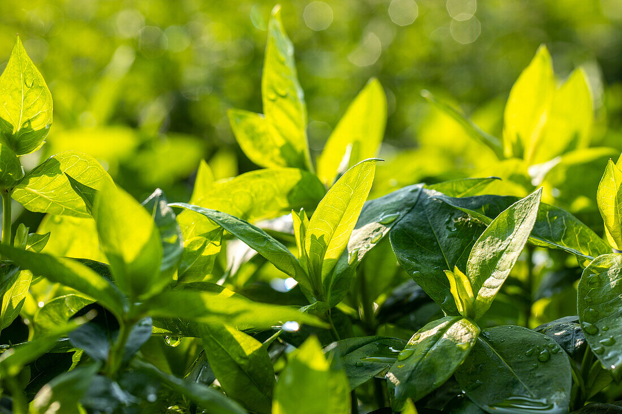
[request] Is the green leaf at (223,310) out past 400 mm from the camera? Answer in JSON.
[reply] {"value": false}
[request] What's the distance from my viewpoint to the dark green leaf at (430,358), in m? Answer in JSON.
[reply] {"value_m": 0.202}
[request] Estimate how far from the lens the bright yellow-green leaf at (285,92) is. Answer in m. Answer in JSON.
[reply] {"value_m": 0.288}
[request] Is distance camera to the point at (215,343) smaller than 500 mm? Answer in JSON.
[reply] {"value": true}
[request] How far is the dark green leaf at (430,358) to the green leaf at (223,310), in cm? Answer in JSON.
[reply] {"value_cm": 6.0}
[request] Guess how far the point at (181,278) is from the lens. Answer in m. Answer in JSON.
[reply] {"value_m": 0.239}
